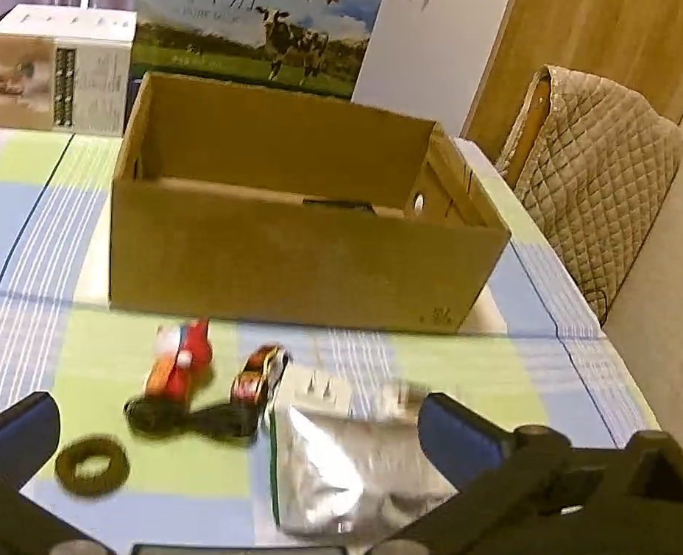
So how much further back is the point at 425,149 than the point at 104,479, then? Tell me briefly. 31.9 cm behind.
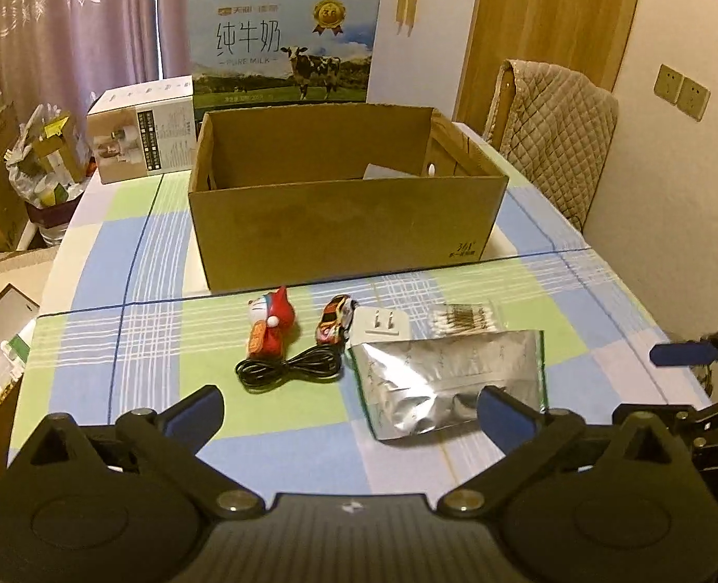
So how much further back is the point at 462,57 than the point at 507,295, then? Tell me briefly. 29.6 cm behind.
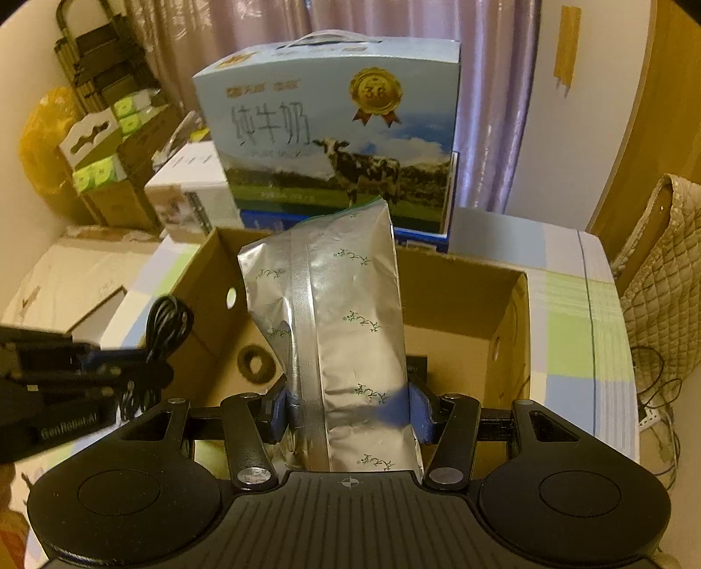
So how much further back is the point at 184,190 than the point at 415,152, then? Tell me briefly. 13.7 cm behind.
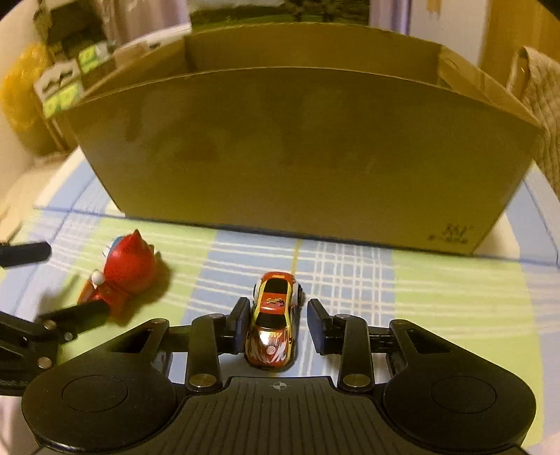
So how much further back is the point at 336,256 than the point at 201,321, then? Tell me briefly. 10.5 cm behind.
